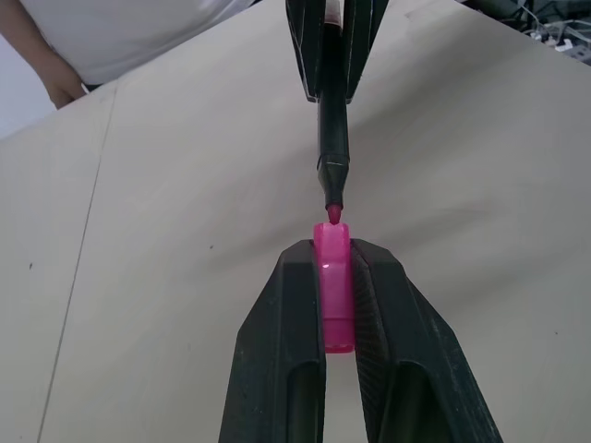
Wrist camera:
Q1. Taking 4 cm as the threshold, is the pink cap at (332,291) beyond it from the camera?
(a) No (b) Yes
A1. b

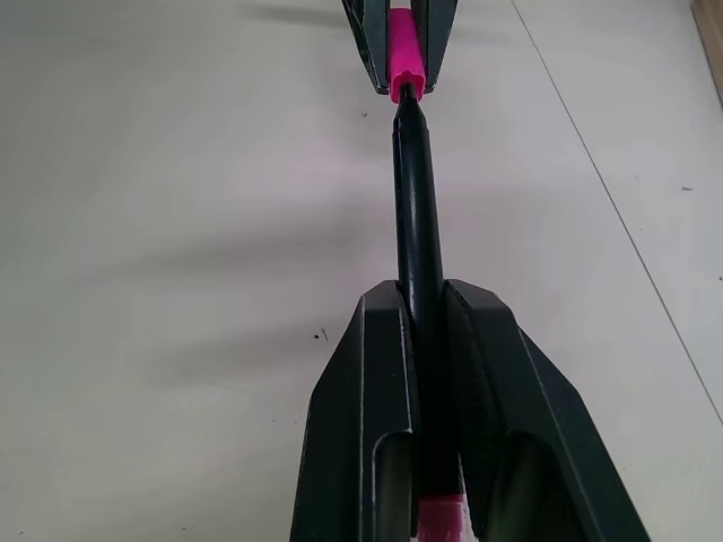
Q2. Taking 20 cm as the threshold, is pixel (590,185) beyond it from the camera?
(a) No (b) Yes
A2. b

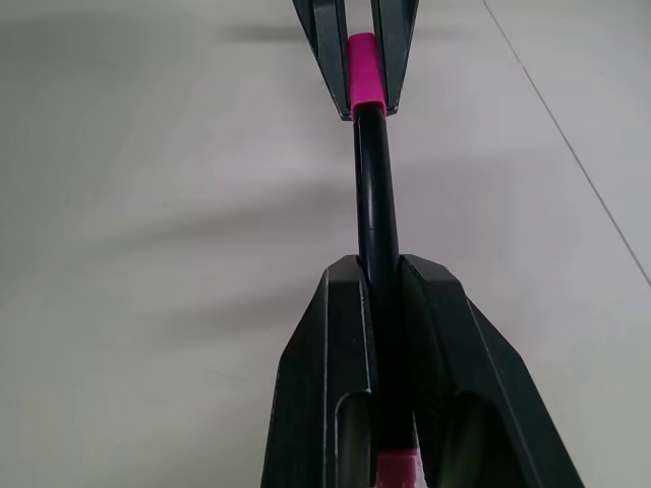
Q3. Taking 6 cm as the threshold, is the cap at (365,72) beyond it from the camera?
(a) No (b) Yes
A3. b

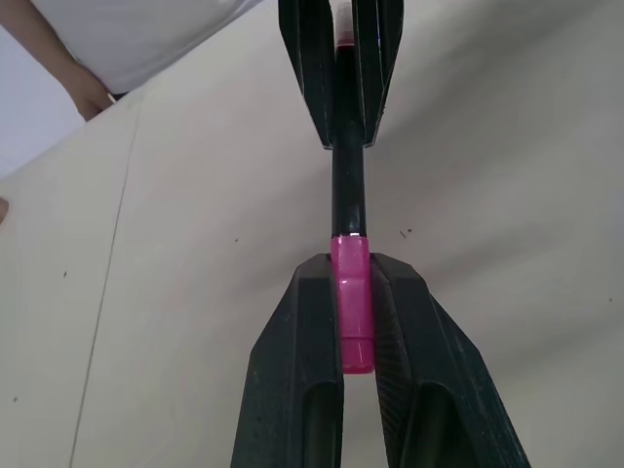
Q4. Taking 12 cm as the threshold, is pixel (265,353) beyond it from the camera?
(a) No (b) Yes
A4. a

